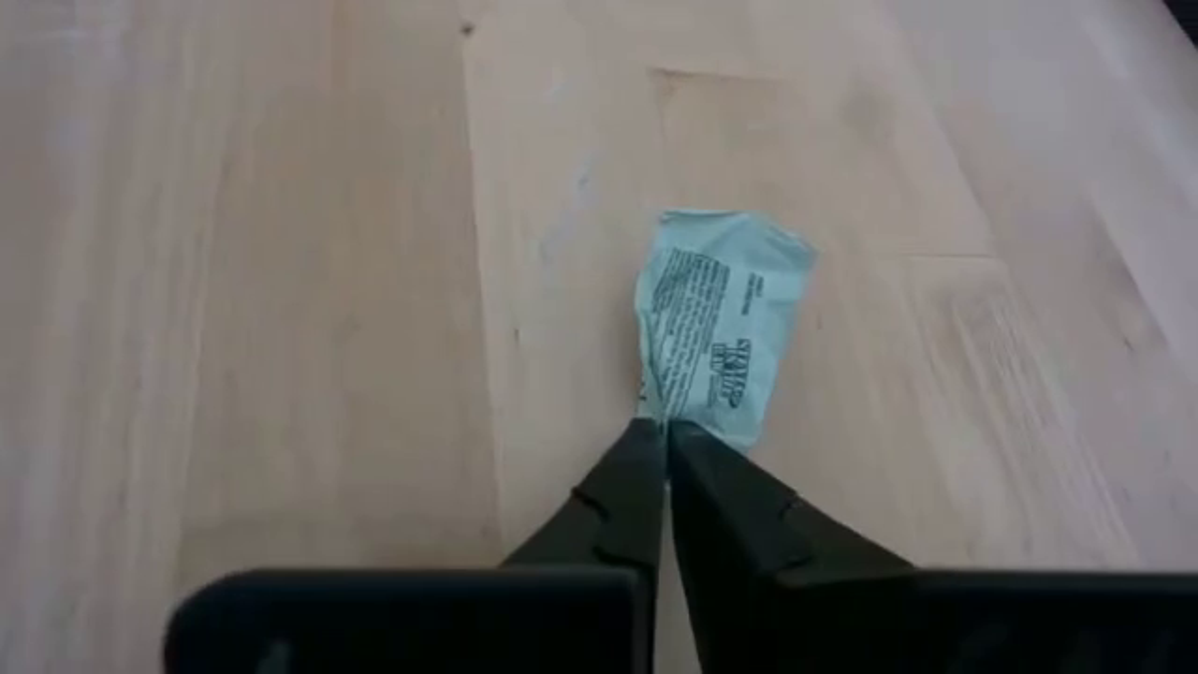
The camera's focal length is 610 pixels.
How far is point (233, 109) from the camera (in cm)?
12.0
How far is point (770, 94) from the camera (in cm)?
16.6
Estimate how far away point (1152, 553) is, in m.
0.137
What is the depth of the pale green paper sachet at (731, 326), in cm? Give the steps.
Actual span ≈ 3.1 cm
Edges: (636, 296), (788, 344)
Apparent span = sqrt((788 - 636)^2 + (344 - 296)^2) = 159 px
Depth = focal length * actual span / apparent span = 610 * 3.1 / 159 = 11.9 cm
